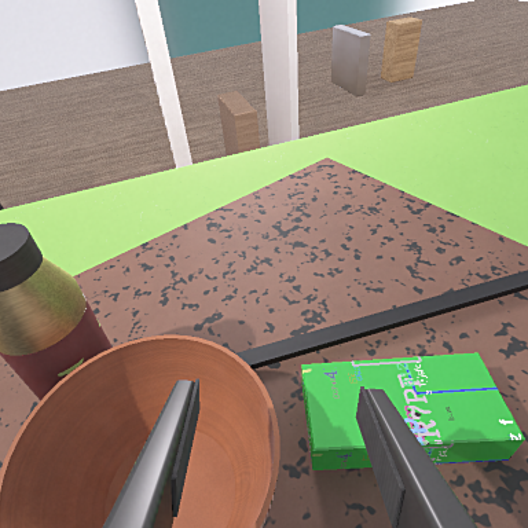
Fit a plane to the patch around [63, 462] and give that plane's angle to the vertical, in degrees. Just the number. 24
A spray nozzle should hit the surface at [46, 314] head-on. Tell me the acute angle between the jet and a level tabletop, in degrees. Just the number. 22
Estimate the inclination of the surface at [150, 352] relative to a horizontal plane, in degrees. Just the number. 79
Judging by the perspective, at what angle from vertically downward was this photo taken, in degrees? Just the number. 49
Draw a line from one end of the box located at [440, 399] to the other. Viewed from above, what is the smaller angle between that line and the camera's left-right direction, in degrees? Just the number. 2
